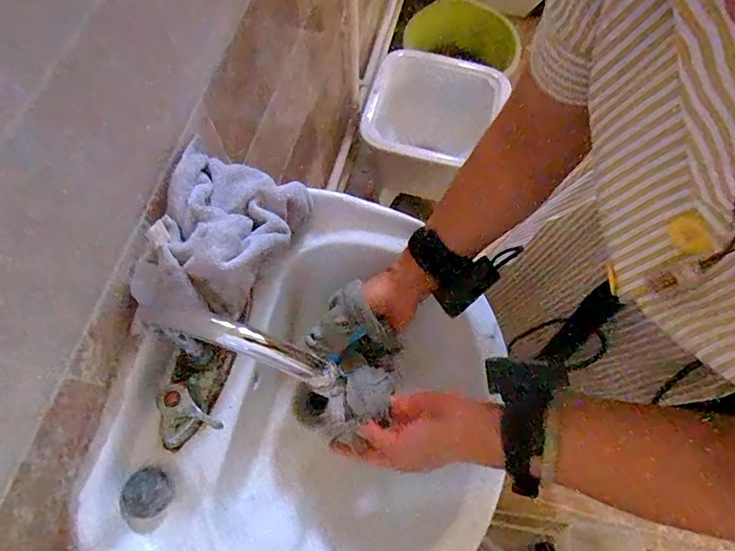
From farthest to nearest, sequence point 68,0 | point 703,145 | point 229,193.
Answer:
point 229,193
point 68,0
point 703,145

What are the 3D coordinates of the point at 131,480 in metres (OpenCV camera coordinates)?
(-0.228, 0.198, 0.425)

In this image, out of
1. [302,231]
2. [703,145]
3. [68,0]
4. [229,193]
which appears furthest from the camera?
[302,231]

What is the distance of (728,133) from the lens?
0.208m

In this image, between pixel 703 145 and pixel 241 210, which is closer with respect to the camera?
pixel 703 145

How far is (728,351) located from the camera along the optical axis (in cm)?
23.8

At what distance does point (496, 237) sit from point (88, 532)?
48.4cm

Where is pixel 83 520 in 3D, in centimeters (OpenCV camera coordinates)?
(-25.6, 22.1, 39.7)

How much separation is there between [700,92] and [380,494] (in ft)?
1.633

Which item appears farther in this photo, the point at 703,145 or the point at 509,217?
the point at 509,217

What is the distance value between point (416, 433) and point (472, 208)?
9.63 inches

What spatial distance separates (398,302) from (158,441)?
289 millimetres

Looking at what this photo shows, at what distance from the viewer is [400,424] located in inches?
18.05

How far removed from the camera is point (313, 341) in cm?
51.8

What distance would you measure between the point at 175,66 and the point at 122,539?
0.453 m

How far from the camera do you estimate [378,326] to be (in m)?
0.508

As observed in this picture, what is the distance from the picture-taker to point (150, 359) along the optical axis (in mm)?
444

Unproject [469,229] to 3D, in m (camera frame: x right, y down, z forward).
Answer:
(0.112, -0.051, 0.483)

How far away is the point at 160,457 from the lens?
0.443m

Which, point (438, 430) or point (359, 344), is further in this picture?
point (359, 344)

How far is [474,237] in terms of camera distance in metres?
0.484

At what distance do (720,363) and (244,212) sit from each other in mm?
401

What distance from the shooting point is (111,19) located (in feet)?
1.146
